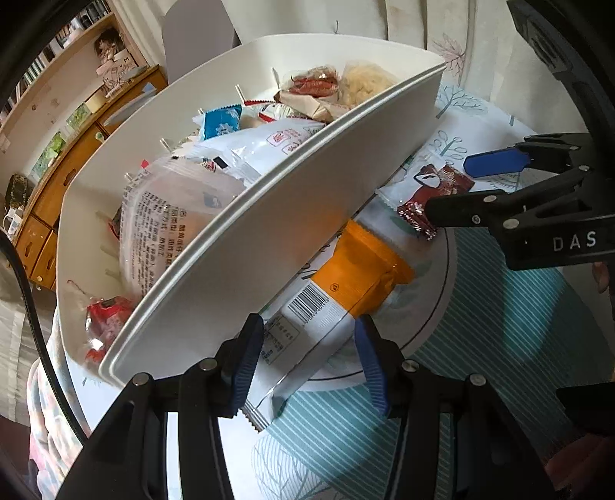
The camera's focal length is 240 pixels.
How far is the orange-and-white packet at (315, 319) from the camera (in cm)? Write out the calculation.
Actual size ≈ 4.0 cm
Edge pixels: (293, 297), (341, 345)
Size in pixels = √((341 − 293)² + (345 − 297)²) = 68 px
Depth = focal length × actual size ÷ size in pixels = 240 × 4.0 ÷ 68 = 14.1 cm
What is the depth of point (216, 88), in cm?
22.3
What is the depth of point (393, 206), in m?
0.152
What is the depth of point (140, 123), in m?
0.183
